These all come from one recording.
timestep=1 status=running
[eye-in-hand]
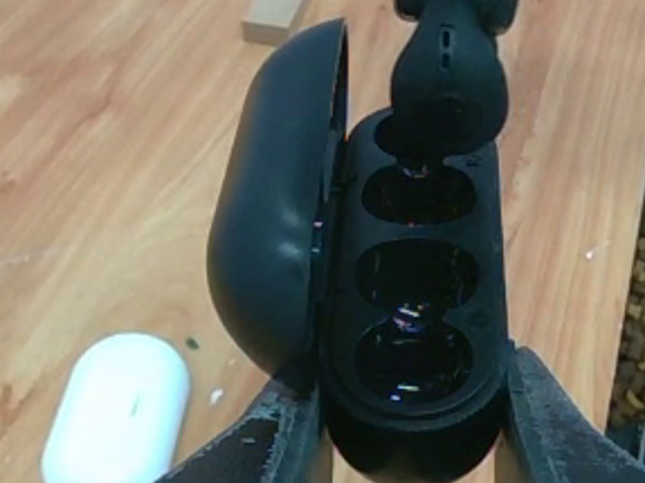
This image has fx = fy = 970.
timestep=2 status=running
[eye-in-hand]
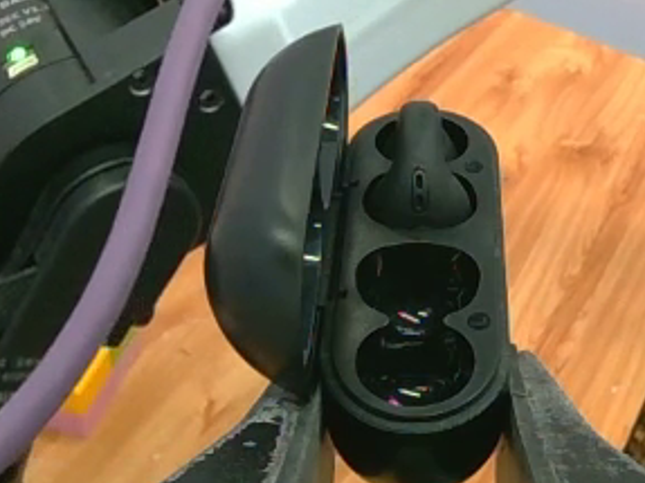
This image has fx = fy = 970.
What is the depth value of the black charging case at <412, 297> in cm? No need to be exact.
13
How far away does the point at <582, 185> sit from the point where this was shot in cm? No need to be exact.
69
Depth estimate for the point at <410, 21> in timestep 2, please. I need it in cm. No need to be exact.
24
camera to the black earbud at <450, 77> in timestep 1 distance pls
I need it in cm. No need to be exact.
12
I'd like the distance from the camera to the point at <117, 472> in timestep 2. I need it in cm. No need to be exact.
50
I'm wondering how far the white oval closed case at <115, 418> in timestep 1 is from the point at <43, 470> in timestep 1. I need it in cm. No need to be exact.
3
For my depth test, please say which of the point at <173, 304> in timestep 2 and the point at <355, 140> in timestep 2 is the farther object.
point at <173, 304> in timestep 2
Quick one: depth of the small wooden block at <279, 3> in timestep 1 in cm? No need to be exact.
50
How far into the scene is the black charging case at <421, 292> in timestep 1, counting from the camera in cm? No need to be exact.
13
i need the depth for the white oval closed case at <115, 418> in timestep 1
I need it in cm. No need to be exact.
32
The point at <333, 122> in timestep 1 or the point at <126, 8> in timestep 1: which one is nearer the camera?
point at <333, 122> in timestep 1
